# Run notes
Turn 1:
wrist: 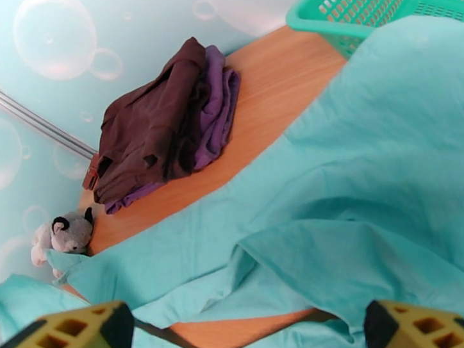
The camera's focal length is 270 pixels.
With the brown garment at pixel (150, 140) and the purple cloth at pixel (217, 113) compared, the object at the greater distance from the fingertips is the purple cloth.
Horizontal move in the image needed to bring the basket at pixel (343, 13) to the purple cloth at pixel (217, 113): left.
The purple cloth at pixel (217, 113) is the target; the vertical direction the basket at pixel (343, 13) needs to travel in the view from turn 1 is down.
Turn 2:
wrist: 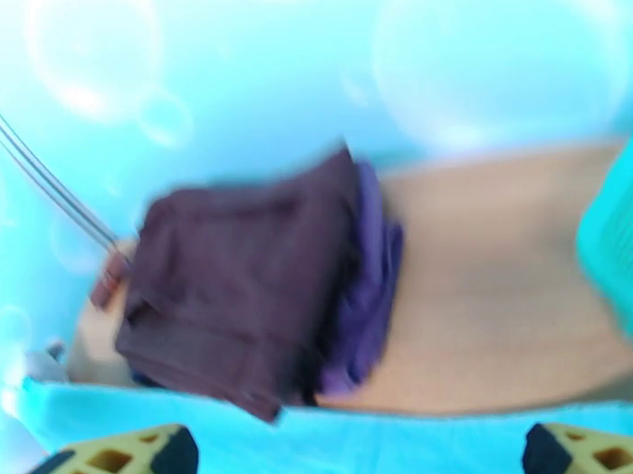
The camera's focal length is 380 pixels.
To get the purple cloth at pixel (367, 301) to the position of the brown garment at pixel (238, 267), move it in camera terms 4.2 inches left, 1.0 inches up and 0.2 inches forward.
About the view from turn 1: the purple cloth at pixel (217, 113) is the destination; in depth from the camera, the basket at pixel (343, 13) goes farther
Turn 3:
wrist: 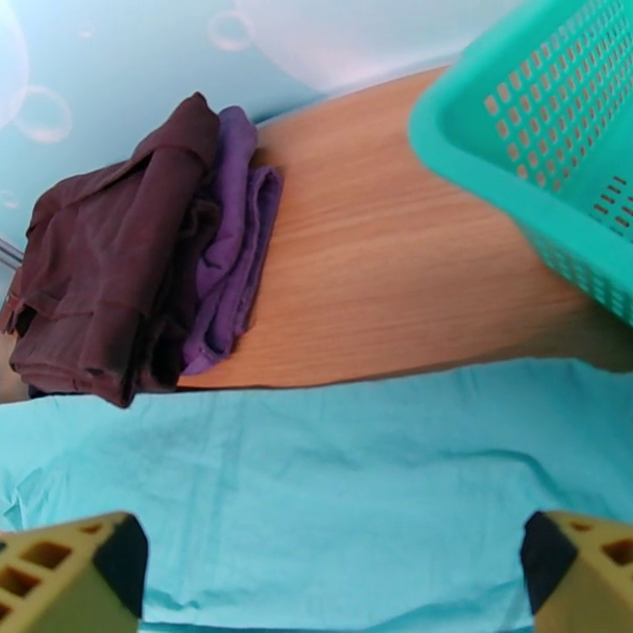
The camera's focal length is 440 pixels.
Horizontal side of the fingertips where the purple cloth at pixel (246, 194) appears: left
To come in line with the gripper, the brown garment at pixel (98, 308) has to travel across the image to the right.
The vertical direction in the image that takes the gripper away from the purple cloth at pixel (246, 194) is down.
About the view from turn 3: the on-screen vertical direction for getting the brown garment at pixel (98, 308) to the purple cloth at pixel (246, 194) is up
